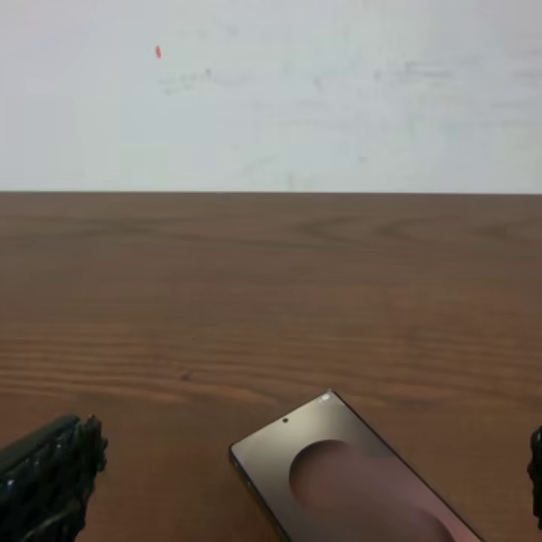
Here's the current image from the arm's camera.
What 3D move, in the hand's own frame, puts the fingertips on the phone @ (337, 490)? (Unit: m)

right by 0.012, down by 0.147 and forward by 0.111

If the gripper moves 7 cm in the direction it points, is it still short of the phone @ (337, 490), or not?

Yep

